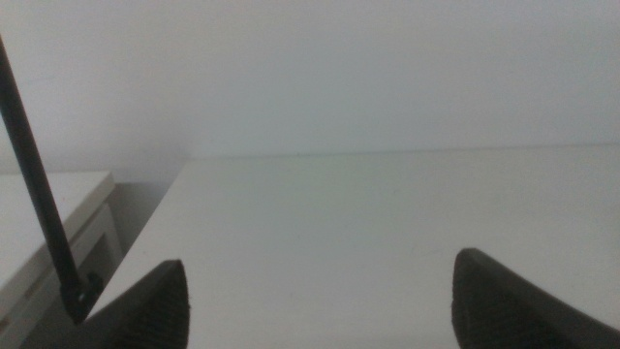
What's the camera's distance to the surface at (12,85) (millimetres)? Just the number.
355
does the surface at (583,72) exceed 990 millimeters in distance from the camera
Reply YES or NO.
NO
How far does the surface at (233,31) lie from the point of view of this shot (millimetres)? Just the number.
573
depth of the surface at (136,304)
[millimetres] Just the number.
91
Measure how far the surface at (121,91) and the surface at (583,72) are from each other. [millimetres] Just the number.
630
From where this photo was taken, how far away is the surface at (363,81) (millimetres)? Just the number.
601
